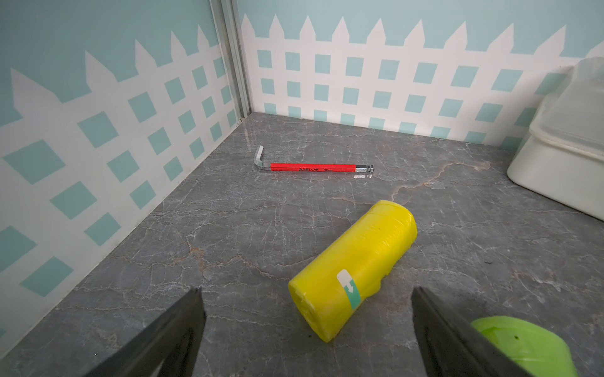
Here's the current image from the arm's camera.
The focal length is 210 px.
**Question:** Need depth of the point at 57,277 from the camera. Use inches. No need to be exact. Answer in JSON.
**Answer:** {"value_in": 9}

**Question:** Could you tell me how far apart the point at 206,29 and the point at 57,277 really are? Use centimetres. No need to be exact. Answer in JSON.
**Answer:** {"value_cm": 39}

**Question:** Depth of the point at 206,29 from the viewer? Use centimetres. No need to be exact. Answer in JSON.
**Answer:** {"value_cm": 37}

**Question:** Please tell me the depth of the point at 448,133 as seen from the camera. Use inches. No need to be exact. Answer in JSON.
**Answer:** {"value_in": 16}

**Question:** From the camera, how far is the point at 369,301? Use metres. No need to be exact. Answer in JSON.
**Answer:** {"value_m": 0.19}

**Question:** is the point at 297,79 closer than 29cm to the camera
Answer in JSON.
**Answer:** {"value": false}

